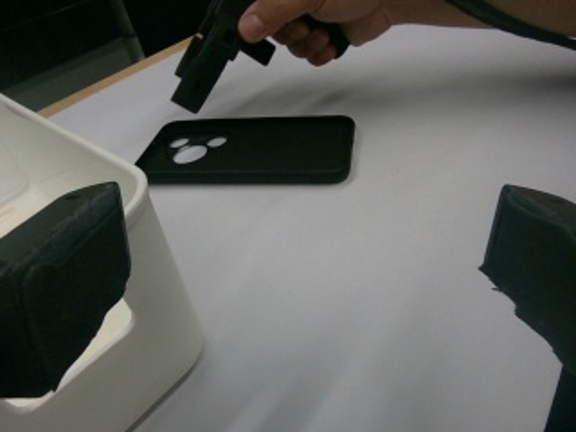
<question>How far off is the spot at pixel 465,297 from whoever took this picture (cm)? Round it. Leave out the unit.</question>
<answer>19</answer>
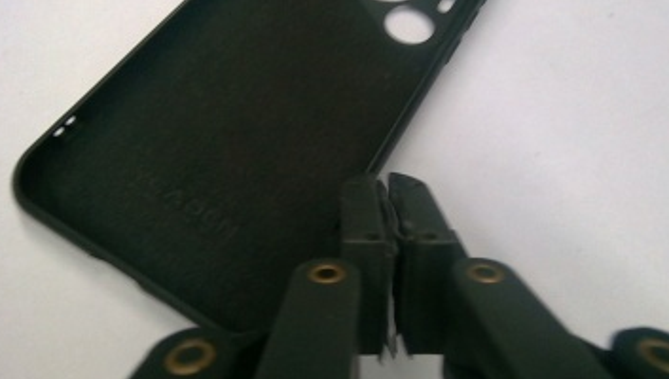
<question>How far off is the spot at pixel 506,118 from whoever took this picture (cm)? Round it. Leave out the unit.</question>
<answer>13</answer>
